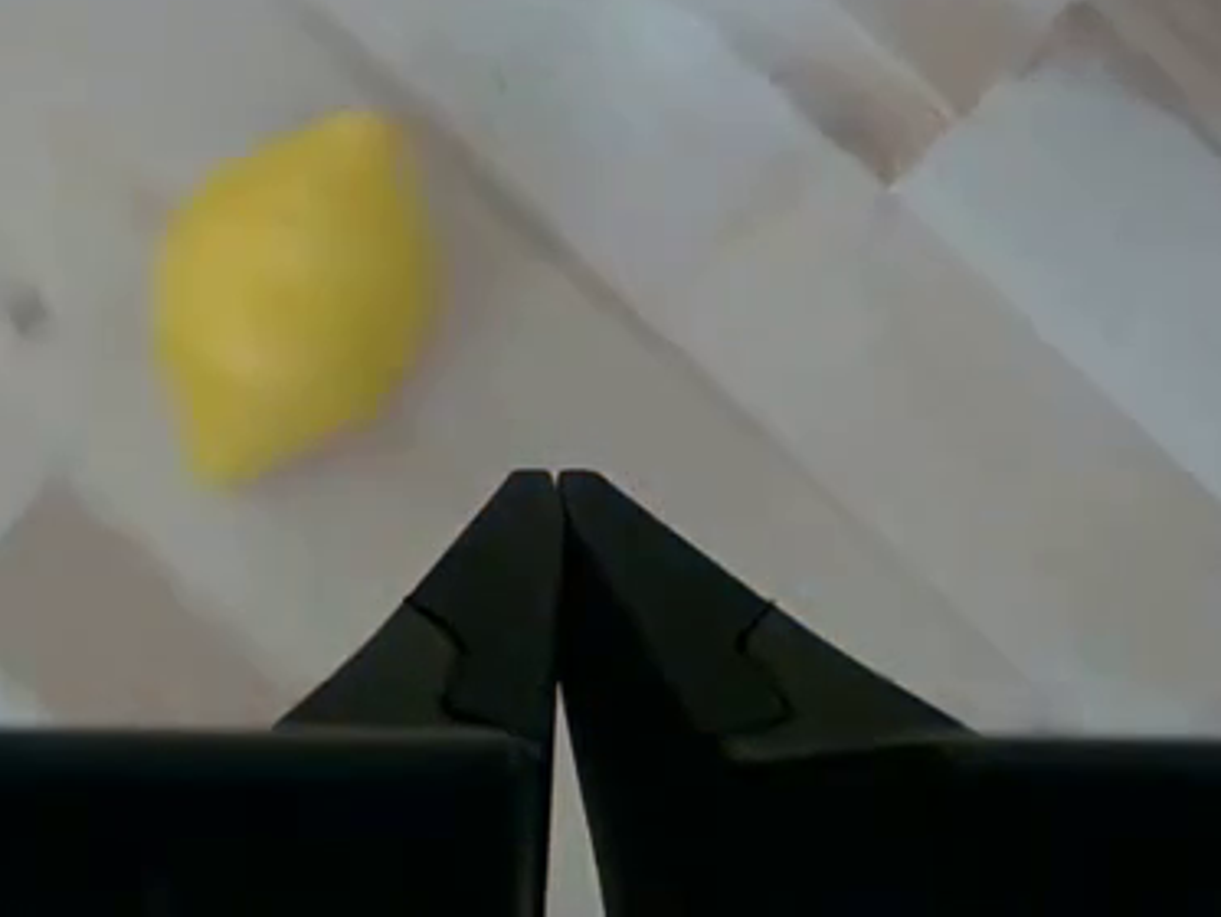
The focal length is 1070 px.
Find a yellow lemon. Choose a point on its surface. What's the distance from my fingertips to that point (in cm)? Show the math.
Where the fingertips would meet: pixel (559, 514), depth ≈ 10.9 cm
Yellow lemon: pixel (299, 240), depth ≈ 15.4 cm
Ahead = object depth - fingertip depth = 15.4 - 10.9 = 4.5 cm
Right of the fingertips ≈ -3.3 cm
Down from the fingertips ≈ -3.2 cm
Total distance = sqrt(ahead^2 + right^2 + down^2) = sqrt(4.5^2 + (-3.3)^2 + (-3.2)^2) = 6.4 cm
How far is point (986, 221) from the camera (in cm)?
17.6
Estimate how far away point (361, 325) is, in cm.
16.1
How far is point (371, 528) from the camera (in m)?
0.19
